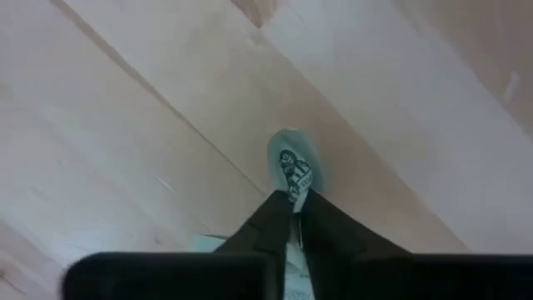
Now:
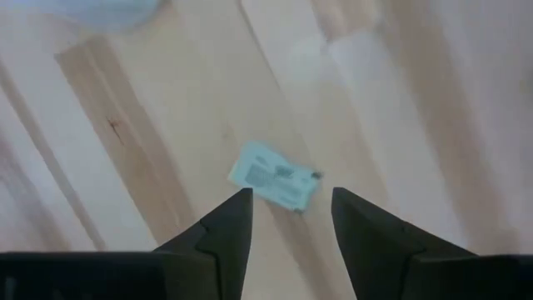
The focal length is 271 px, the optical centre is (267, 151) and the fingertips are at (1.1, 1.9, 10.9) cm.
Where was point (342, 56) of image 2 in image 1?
[290, 40]
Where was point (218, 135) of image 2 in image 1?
[148, 239]
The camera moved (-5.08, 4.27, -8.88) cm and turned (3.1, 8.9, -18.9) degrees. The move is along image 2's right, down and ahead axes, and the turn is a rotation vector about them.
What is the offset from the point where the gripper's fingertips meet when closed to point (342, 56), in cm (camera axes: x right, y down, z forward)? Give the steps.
Same point in image 1: (290, 40)
Lens distortion: small
With the camera's turn undone = (290, 40) rotated by (-3.1, -8.9, 18.9) degrees = (280, 64)
Shift in x = 280 - 342 = -62 px
Pixels from centre = 280 - 267 = 13 px
Depth = (focal length * move right - pixels from centre * move ahead) / shift = (271 * (-5.08) - 13 * (-8.88)) / (-62) = (-1376.68 - (-115.44)) / (-62) = -1261.24 / (-62) = 20.3 cm
Right of the camera = (x - centre x) * depth / focal length = (342 - 267) * 20.3 / 271 = 5.6 cm
Down from the camera = (y - centre y) * depth / focal length = (56 - 151) * 20.3 / 271 = -7.1 cm
From the fingertips = (right, down, depth) - fingertips = (5.6, -7.1, 20.3) - (1.1, 1.9, 10.9) = (4.5, -9.0, 9.4) cm
Would the fingertips close on that exact spot? no
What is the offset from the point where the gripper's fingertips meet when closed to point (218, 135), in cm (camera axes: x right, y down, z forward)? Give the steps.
Same point in image 1: (148, 239)
Lens distortion: small
With the camera's turn undone = (148, 239) rotated by (-3.1, -8.9, 18.9) degrees = (64, 209)
Shift in x = 64 - 218 = -154 px
Pixels from centre = 64 - 267 = -203 px
Depth = (focal length * move right - pixels from centre * move ahead) / shift = (271 * (-5.08) - (-203) * (-8.88)) / (-154) = (-1376.68 - 1802.64) / (-154) = -3179.32 / (-154) = 20.6 cm
Right of the camera = (x - centre x) * depth / focal length = (218 - 267) * 20.6 / 271 = -3.7 cm
Down from the camera = (y - centre y) * depth / focal length = (135 - 151) * 20.6 / 271 = -1.2 cm
From the fingertips = (right, down, depth) - fingertips = (-3.7, -1.2, 20.6) - (1.1, 1.9, 10.9) = (-4.8, -3.1, 9.7) cm
Would the fingertips close on that exact spot? no
